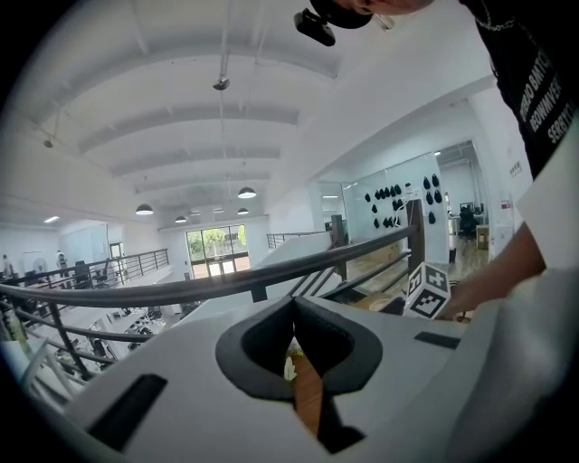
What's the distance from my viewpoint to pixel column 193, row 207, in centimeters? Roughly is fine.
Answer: 534 cm
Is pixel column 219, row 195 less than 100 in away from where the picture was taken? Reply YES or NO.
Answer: NO
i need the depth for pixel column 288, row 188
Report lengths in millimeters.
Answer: 3984 mm
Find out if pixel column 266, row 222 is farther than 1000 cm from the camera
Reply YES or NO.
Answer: NO
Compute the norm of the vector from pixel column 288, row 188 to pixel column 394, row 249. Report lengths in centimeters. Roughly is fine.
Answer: 332 cm
